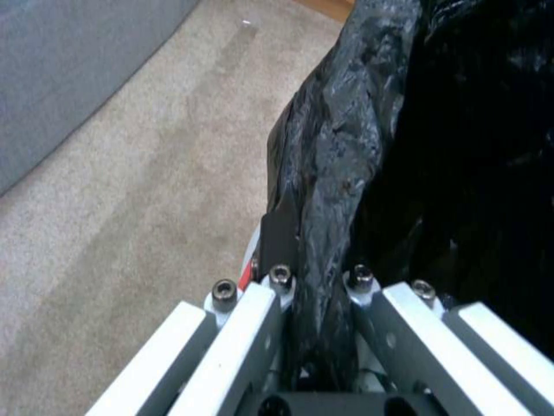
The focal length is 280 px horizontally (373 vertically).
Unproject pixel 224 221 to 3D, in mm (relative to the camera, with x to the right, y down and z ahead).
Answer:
(-89, 17, 473)

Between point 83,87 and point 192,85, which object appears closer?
point 83,87

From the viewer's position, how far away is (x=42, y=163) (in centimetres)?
45.0

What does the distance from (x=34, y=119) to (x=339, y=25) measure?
2.643ft

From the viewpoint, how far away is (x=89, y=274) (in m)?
0.389

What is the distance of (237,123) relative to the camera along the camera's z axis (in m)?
0.587

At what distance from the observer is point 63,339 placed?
0.347m

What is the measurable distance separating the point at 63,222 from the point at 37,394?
0.587ft

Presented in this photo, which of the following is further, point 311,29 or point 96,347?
point 311,29

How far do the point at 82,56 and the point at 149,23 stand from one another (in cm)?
17.4

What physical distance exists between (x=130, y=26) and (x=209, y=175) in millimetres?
277

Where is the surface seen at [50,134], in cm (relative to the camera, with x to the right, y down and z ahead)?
(-36.8, -8.9, 44.7)

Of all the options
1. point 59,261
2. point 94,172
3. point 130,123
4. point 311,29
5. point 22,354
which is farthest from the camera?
point 311,29

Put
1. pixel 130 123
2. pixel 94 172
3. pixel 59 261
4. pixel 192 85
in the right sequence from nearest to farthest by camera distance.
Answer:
pixel 59 261 < pixel 94 172 < pixel 130 123 < pixel 192 85

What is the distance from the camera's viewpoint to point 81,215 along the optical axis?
1.397 ft

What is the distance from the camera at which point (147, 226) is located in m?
0.440

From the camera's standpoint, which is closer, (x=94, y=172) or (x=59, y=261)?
(x=59, y=261)

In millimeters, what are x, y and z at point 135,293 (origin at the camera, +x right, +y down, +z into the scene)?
(-199, 90, 390)

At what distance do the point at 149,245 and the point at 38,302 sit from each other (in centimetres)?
14.3

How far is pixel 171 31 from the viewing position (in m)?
0.669

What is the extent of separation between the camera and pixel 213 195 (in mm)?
492

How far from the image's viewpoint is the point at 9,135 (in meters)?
0.389

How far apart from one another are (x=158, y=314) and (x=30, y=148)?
11.12 inches
